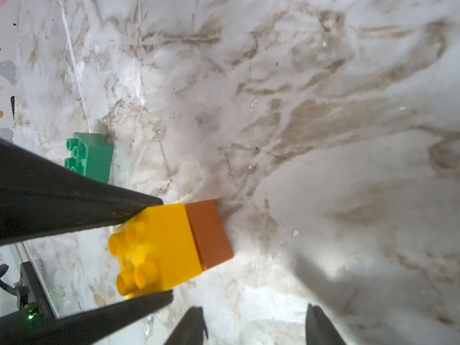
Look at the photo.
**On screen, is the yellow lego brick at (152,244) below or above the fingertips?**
above

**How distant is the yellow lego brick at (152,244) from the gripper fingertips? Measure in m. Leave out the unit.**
0.050

